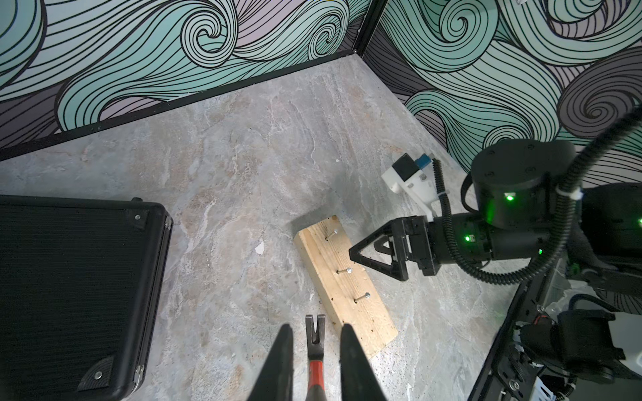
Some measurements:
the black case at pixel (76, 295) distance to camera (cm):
24.9
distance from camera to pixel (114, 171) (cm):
36.2
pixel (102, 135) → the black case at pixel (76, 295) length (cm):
26.0
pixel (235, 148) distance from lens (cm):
43.8
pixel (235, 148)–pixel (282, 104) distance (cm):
15.7
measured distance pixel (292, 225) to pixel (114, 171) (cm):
29.9
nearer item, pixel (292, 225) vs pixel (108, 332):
pixel (108, 332)
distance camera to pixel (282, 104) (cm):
51.6
